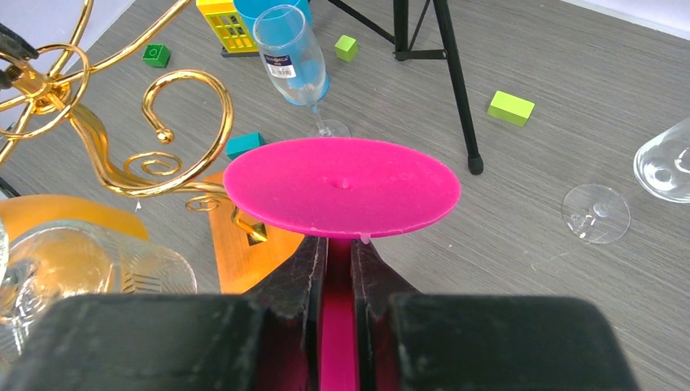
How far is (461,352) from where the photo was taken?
3.1cm

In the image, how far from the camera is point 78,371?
1.18 inches

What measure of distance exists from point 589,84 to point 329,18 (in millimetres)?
399

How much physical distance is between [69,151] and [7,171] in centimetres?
11.3

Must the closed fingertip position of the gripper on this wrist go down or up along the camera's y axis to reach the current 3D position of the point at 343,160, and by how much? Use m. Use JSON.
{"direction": "up", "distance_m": 0.031}

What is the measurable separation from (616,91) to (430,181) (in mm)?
494

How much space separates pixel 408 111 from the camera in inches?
19.73

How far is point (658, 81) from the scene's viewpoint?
18.03 inches

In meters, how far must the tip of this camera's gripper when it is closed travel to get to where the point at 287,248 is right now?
0.306

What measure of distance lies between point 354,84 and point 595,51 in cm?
34.0

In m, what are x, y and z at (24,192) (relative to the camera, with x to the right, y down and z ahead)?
(-0.520, -0.007, 0.561)

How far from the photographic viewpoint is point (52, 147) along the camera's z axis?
0.582 m

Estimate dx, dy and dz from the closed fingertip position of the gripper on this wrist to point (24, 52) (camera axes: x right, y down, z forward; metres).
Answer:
(-0.141, -0.081, 0.007)

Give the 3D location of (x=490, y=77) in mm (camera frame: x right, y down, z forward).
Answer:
(204, -169, 498)

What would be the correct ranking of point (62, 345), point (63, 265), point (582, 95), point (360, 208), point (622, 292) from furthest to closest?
point (582, 95) → point (622, 292) → point (63, 265) → point (360, 208) → point (62, 345)

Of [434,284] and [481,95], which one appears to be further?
[481,95]

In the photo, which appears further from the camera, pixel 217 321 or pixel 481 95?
pixel 481 95

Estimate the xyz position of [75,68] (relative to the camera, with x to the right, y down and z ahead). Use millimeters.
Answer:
(-493, -232, 632)

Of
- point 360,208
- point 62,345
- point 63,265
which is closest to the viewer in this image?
point 62,345

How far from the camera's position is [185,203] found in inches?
18.61

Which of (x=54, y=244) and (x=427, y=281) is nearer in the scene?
(x=54, y=244)

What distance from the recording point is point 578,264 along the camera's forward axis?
1.318ft

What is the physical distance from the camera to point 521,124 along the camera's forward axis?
0.461 metres

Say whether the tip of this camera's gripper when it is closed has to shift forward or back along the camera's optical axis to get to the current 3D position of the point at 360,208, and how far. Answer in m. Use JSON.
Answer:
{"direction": "back", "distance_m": 0.044}

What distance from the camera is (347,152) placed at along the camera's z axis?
0.448ft

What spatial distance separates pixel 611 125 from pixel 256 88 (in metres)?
0.502

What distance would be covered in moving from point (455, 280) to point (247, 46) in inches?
18.31
